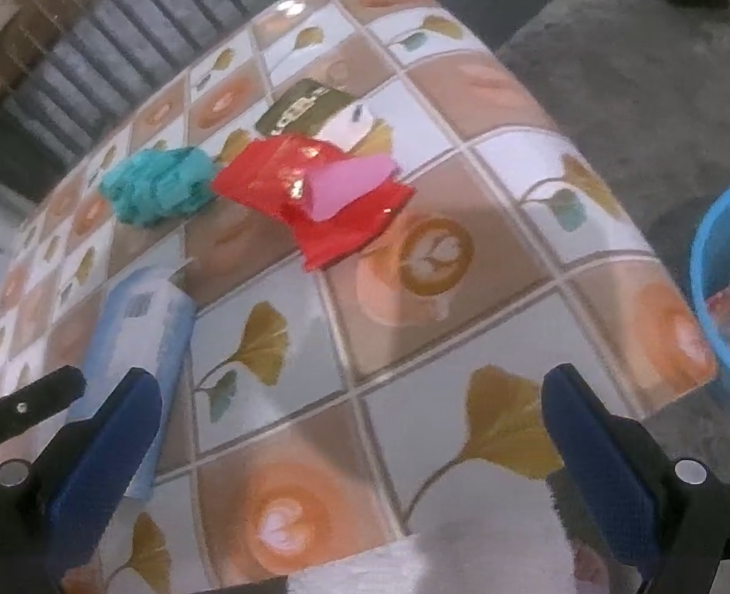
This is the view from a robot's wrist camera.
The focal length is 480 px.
Operator: If I'm looking through this camera, how far away is the blue bin located at (x=697, y=274)? Answer in cm. Just the number.
Robot: 38.1
Operator: Estimate depth: the carton located at (x=153, y=321). Answer in cm. Just the number.
Robot: 25.3
Operator: Measure the carton located at (x=153, y=321) to the blue bin located at (x=697, y=274), straight line. Answer in cm. Just the number.
Robot: 46.3
Operator: Does the camera see pixel (x=220, y=106) at a greater distance than pixel (x=148, y=193)?
Robot: yes
